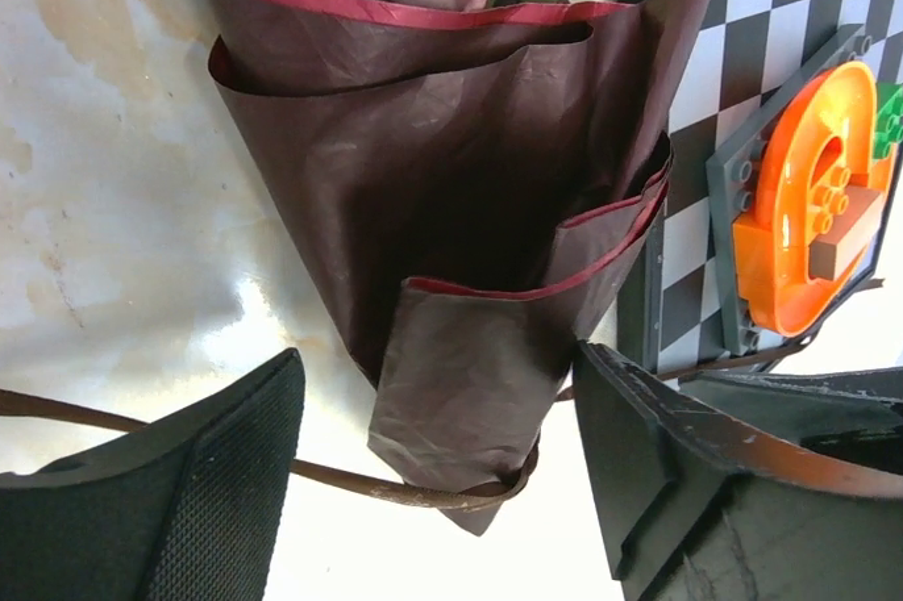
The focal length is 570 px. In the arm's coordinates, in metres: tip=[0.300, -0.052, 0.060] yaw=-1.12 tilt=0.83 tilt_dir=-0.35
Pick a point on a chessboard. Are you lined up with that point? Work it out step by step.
Chessboard: pixel (778, 12)
Spot straight below the gripper: (445, 359)
Gap right in the image ≈ 0.199 m
Gap up in the image ≈ 0.101 m
Image right, in the arm's axes = (cos(yaw), sin(yaw)) = (cos(-1.12), sin(-1.12)) = (0.436, -0.900)
Image up, in the arm's axes = (-sin(yaw), cos(yaw)) = (0.900, 0.436)
Move = gap right · image right + gap up · image up = 0.199 · (0.436, -0.900) + 0.101 · (0.900, 0.436) = (0.178, -0.135) m
Target = tip + move = (0.300, -0.052) + (0.178, -0.135) = (0.478, -0.187) m
Length of the move = √(0.178² + (-0.135)²) = 0.223 m
Lined up (within 0.02 m)? 0.223 ≥ 0.02, so no
